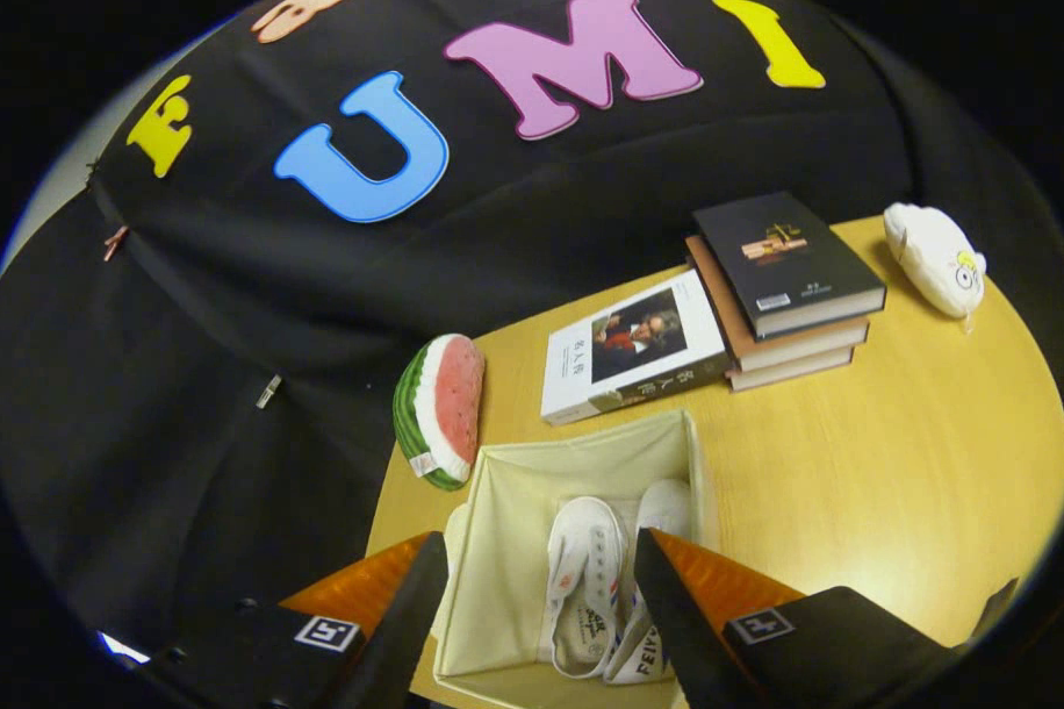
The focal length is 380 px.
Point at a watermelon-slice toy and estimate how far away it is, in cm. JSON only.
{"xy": [439, 409], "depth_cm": 55.3}
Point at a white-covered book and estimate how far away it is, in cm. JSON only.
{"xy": [631, 348], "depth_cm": 48.0}
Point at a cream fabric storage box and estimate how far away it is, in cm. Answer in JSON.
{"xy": [509, 516], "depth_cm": 35.9}
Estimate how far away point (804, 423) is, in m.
0.353
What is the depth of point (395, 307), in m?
0.801
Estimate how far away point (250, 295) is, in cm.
72.0
